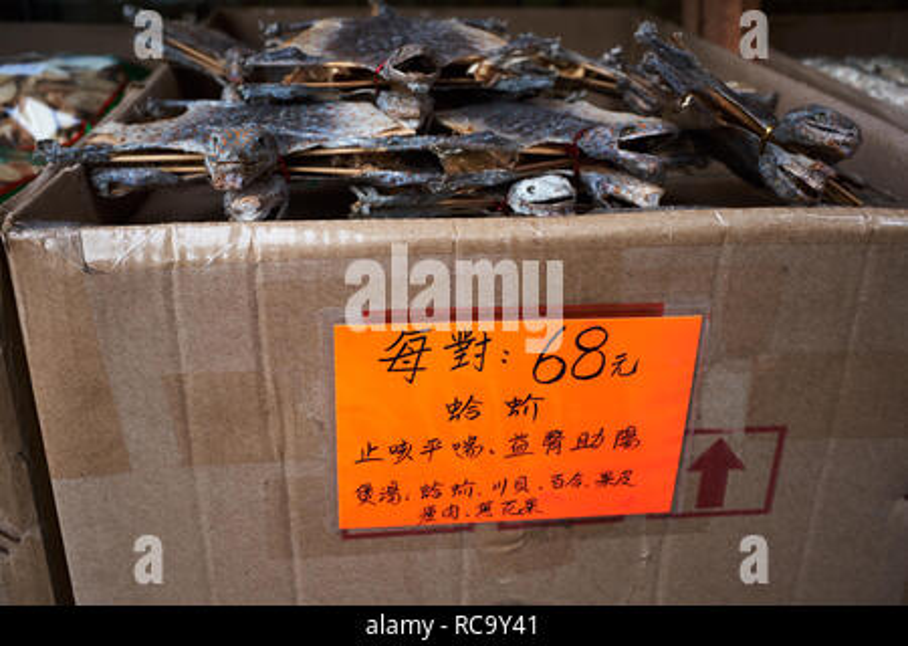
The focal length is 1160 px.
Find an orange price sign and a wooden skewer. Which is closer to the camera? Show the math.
Orange price sign: pixel (509, 418), depth ≈ 58.4 cm
Wooden skewer: pixel (382, 150), depth ≈ 65.2 cm
Depths: 58.4 < 65.2
Answer: orange price sign
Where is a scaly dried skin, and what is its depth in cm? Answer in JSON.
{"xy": [257, 118], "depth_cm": 68.1}
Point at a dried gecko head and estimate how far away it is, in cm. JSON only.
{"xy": [239, 156], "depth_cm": 59.0}
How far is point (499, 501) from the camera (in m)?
0.607
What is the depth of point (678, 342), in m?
0.581
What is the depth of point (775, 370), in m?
0.594
